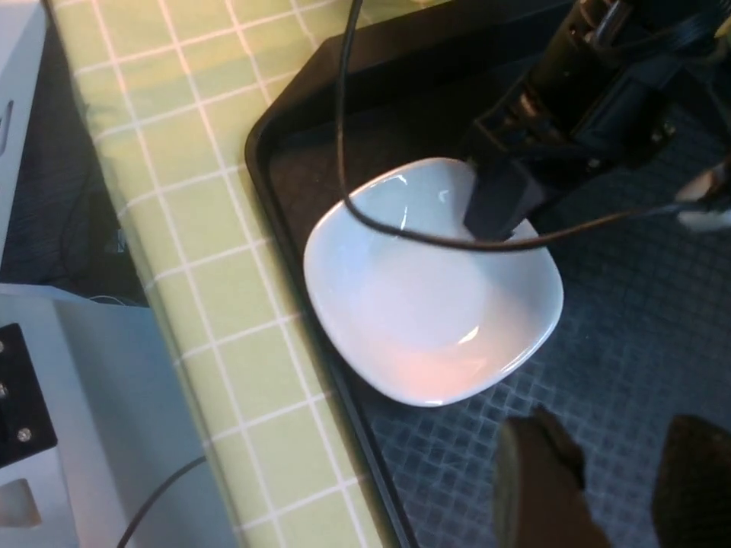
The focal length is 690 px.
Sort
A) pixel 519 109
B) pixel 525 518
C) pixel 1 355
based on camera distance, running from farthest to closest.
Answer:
pixel 1 355 → pixel 519 109 → pixel 525 518

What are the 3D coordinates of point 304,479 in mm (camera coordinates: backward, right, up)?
(-364, -32, -109)

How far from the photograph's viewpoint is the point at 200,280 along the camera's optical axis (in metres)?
0.390

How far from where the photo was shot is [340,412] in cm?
37.5

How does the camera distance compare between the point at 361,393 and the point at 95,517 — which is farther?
the point at 95,517

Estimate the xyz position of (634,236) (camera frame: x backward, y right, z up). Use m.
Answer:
(-0.419, 0.161, 0.022)

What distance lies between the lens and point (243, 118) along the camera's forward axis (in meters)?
0.420

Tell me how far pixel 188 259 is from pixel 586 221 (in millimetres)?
236

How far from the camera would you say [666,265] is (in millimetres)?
415

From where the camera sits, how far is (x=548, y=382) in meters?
0.388

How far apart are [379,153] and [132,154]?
0.481ft

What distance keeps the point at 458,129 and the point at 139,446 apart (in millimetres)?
463

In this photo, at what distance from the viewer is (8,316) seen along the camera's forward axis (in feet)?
1.971

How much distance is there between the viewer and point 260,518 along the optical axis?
0.357 meters

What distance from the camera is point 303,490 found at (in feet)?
1.190

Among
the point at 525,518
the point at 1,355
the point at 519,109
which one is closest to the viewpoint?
the point at 525,518

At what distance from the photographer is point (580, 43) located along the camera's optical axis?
291 mm

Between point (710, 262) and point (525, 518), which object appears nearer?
point (525, 518)

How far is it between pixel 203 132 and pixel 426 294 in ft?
0.543

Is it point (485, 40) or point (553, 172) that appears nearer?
point (553, 172)

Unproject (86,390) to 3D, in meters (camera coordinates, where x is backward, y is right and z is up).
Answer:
(-0.671, -0.273, -0.114)

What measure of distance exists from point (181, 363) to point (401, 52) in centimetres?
21.8

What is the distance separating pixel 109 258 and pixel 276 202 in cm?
81.1
